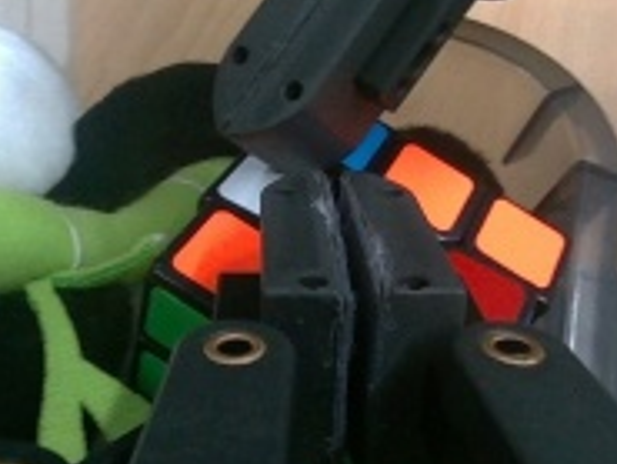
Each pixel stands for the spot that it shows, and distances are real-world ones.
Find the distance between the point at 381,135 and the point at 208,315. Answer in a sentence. The point at 208,315 lies at a distance from the point at 381,135 of about 5 cm.
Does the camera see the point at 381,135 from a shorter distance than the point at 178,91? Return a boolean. True
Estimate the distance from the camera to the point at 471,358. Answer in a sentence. The point at 471,358 appears at a camera distance of 7 cm.
